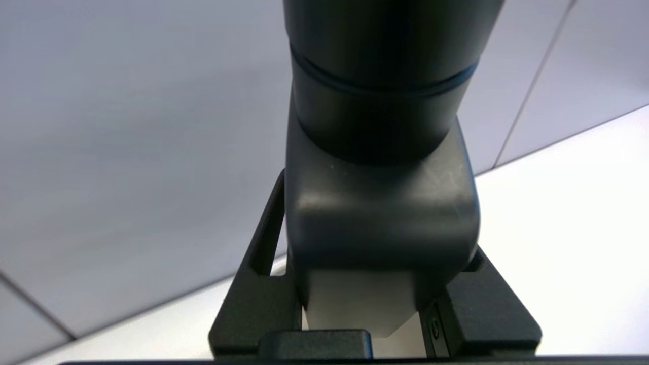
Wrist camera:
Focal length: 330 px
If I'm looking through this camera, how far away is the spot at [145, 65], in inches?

~5.4 inches.

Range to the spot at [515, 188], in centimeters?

~37.1 centimeters.

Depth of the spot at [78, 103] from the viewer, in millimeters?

~134 millimeters.

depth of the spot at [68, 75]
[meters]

~0.127 meters.

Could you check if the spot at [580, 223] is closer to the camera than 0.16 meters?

Nope.

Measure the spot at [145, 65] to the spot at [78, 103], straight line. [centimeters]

~3.1 centimeters.

